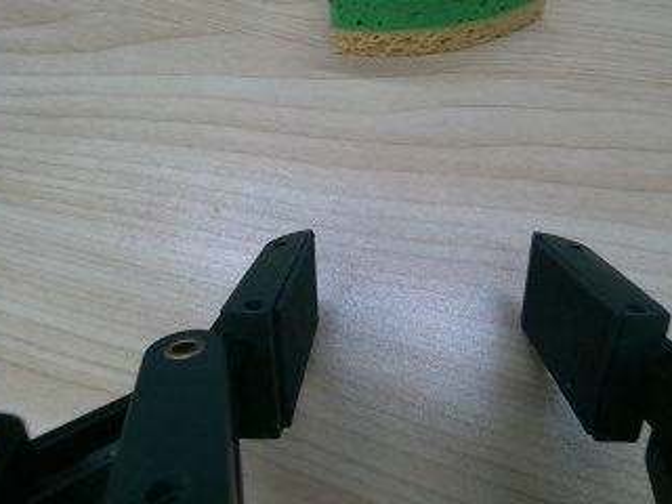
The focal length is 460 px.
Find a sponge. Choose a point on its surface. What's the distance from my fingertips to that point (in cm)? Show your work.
Where the fingertips would meet: at (419, 278), depth ~ 11.2 cm
Sponge: at (433, 28), depth ~ 14.8 cm
Forward = object depth - fingertip depth = 14.8 - 11.2 = 3.6 cm
Right of the fingertips ~ 0.7 cm
Down from the fingertips ~ -7.9 cm
Straight-line distance = sqrt(forward**2 + right**2 + down**2) = sqrt(3.6**2 + 0.7**2 + (-7.9)**2) = 8.7 cm
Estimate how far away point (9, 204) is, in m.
0.126
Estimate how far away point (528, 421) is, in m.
0.098
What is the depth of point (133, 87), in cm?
14.9
